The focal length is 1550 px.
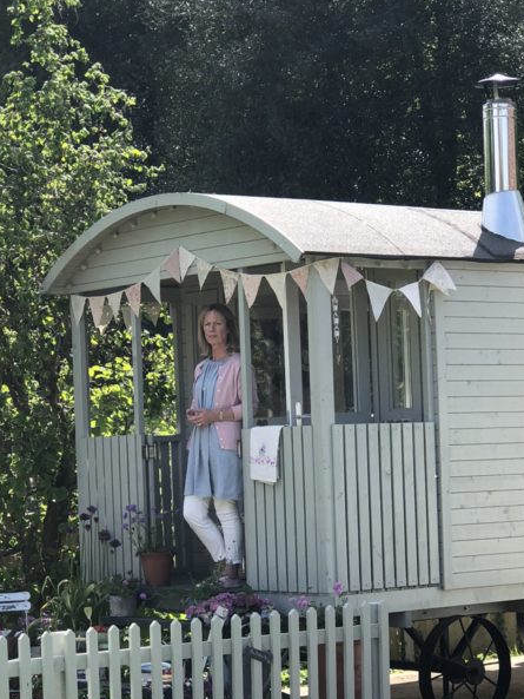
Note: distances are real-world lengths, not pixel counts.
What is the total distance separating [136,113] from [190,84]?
2.38 meters

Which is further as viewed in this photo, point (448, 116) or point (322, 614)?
point (448, 116)

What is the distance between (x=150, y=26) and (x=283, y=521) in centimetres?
2073

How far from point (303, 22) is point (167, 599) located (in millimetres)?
18356

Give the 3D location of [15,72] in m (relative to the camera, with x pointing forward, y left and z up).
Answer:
(14.81, 2.32, 2.61)

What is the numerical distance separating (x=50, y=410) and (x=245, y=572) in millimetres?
3604

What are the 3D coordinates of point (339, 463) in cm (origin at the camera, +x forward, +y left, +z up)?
(1048, -53, -77)

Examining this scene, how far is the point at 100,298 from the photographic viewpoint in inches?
504

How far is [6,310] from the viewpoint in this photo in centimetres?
1414

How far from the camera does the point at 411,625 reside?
37.6 ft

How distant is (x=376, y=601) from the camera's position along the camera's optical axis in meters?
10.4

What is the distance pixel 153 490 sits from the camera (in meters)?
12.8

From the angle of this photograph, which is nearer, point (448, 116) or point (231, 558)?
point (231, 558)

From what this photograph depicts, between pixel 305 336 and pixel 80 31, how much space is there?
19710 mm

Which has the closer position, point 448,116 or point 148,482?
point 148,482

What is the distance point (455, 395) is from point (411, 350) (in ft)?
2.03

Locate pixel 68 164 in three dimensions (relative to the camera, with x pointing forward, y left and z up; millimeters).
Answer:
(14672, 1811, 1729)

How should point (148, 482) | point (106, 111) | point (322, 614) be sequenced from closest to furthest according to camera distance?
point (322, 614)
point (148, 482)
point (106, 111)

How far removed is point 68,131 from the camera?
14968mm

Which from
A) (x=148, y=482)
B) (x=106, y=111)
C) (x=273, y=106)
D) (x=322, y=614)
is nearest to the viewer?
(x=322, y=614)

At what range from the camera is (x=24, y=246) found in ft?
46.1

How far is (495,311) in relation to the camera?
1150cm

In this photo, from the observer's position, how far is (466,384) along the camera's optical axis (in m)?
11.3
